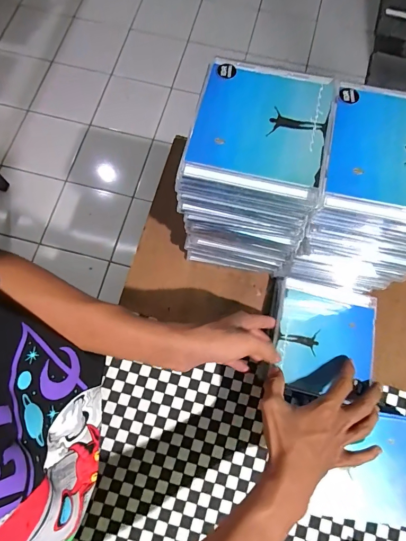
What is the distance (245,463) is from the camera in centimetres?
41.4

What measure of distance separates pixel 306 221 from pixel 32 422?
11.35 inches

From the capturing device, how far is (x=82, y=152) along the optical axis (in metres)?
1.648

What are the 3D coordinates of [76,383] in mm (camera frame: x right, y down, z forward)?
(-116, 104, 303)

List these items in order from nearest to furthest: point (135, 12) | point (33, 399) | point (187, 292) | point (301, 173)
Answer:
point (33, 399)
point (301, 173)
point (187, 292)
point (135, 12)

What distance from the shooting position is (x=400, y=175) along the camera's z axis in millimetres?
309

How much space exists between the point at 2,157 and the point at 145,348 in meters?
1.685

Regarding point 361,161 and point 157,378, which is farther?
point 157,378

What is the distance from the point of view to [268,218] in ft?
1.075

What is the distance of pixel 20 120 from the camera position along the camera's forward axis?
1.606m

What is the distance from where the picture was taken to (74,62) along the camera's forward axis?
1.746 metres

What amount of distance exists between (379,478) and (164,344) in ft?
1.059

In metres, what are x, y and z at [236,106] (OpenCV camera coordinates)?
(0.032, -0.157, 0.327)

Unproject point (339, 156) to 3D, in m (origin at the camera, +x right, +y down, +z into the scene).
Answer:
(0.124, -0.103, 0.311)

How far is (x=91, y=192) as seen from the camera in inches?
59.49

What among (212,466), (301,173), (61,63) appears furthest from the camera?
(61,63)

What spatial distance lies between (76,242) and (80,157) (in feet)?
1.412

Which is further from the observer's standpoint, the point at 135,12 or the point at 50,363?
the point at 135,12

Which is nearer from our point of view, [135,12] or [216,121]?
[216,121]

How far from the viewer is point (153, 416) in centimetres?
42.7

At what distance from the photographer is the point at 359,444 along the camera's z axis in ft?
1.313

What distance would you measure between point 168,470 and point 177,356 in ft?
0.597

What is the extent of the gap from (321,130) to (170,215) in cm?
25.4
